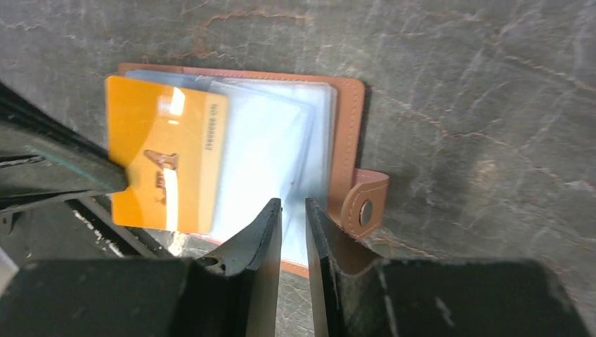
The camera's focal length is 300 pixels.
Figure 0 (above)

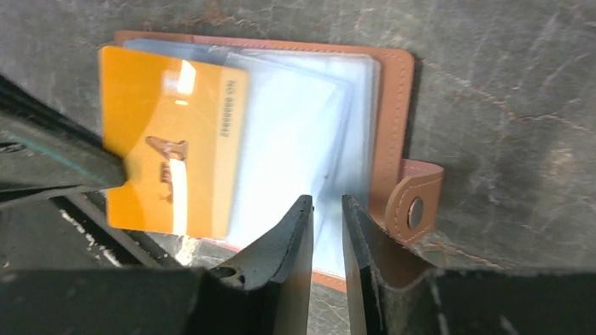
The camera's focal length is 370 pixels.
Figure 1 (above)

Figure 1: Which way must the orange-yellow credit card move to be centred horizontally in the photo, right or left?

right

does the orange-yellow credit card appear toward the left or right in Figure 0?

left

